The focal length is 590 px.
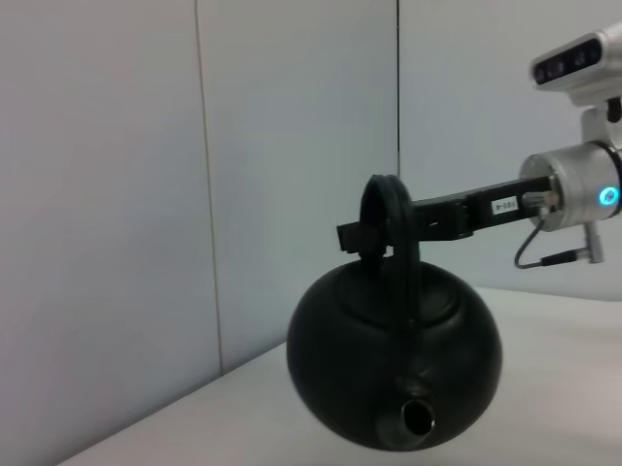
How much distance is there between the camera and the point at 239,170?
602mm

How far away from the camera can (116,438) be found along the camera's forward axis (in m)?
0.48

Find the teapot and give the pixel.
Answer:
[389,369]

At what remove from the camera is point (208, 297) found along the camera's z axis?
0.58m

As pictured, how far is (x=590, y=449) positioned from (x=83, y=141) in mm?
440

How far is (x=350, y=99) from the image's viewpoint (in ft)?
2.49

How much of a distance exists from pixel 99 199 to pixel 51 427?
0.18 meters

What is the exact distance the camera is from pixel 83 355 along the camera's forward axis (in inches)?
18.72

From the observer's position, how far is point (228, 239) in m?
0.60

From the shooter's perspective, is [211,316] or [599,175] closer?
[599,175]

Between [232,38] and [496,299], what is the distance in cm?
47.8

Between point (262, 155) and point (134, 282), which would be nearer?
point (134, 282)

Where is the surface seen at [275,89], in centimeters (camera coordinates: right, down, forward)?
(-3.1, -15.7, 63.6)

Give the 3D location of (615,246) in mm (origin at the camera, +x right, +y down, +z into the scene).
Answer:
(389, 14, 748)

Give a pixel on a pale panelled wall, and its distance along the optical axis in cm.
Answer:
(194, 195), 55.5 cm

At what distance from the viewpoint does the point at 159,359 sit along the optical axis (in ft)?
1.77

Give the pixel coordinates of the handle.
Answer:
(394, 224)

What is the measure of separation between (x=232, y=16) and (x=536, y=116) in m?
0.41

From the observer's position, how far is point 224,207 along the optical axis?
589 millimetres

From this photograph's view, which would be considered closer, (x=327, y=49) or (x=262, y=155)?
(x=262, y=155)
